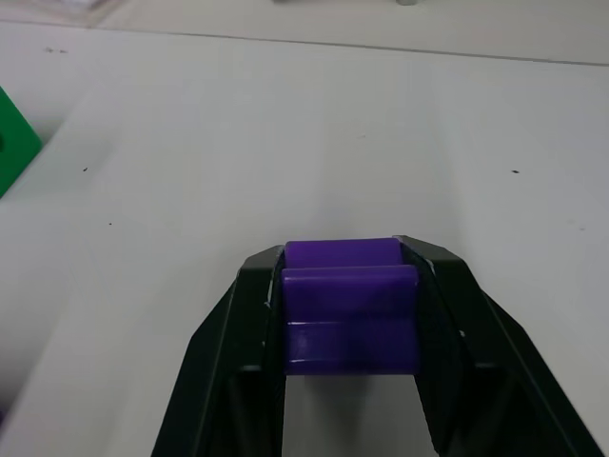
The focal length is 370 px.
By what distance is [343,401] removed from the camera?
87mm

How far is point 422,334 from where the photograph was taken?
0.07 meters

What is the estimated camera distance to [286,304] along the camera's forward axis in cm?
7.5

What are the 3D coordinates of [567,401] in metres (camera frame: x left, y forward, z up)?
(-0.040, 0.056, -0.027)

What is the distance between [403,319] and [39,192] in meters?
0.14

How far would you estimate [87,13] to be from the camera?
0.22 m

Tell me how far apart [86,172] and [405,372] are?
0.14 m

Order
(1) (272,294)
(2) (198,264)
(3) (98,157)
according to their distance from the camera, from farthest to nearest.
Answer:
(3) (98,157) → (2) (198,264) → (1) (272,294)

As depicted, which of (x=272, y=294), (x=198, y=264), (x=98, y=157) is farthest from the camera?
(x=98, y=157)

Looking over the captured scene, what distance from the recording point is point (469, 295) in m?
0.07

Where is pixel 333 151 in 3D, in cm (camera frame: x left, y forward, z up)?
(-1.2, 15.2, 3.0)

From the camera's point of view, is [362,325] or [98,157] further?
[98,157]

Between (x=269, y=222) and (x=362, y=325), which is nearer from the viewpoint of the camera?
(x=362, y=325)

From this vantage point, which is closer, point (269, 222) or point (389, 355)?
point (389, 355)

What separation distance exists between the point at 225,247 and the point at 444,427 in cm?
8.3

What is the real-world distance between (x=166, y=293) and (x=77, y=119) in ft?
0.35

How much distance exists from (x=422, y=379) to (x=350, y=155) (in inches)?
3.83

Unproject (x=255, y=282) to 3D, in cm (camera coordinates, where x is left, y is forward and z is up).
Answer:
(0.9, 7.0, -1.1)

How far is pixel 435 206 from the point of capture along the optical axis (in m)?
0.14

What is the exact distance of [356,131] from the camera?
0.16m

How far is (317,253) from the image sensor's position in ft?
0.29

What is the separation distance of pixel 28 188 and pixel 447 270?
6.00 inches

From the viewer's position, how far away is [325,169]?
14.6cm
